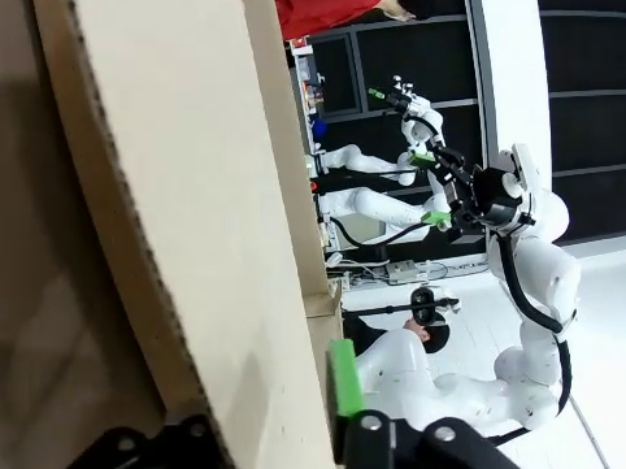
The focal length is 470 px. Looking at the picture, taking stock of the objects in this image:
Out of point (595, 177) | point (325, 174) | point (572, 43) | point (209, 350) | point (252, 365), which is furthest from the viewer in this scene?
point (595, 177)

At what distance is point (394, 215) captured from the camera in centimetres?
205.3

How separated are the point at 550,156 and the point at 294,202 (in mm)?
4812

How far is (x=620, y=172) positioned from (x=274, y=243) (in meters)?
5.718

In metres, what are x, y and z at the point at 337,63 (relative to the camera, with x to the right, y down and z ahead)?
(0.254, -1.697, 4.459)

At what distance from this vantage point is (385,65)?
4.425 metres

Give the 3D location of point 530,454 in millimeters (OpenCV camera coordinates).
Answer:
(1651, 1617, 2994)

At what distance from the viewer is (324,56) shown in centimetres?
443.7

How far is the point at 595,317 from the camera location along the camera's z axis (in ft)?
13.362

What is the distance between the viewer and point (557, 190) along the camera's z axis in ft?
15.482

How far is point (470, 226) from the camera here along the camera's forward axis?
68.8 cm

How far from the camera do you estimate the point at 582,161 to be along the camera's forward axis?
179.53 inches

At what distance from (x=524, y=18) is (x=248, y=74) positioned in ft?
15.491

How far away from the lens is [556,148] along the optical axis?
4513mm

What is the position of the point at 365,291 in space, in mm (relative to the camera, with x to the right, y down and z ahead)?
(605, 650, 5330)

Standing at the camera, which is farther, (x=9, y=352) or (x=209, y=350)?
(x=9, y=352)

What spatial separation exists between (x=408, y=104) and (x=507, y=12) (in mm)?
2745

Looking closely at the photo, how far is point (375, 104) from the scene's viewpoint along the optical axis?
463.9cm

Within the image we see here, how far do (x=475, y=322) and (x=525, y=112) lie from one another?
220.7 centimetres

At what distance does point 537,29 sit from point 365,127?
2059mm

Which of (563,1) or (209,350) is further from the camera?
(563,1)

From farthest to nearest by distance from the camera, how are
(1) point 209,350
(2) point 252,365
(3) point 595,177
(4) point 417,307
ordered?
(3) point 595,177 → (4) point 417,307 → (2) point 252,365 → (1) point 209,350

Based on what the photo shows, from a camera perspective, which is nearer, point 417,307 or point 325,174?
point 417,307
